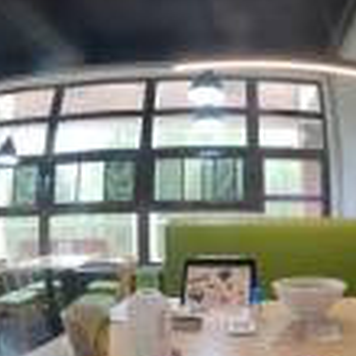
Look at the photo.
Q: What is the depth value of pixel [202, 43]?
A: Maybe 319.7 cm.
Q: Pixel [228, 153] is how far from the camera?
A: 323.0 cm or so.
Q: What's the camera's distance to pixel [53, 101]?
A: The depth is 357.4 cm.
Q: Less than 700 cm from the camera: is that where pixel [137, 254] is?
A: Yes.
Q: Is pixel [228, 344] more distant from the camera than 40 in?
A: No.
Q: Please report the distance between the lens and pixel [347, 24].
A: Looks like 218.5 cm.
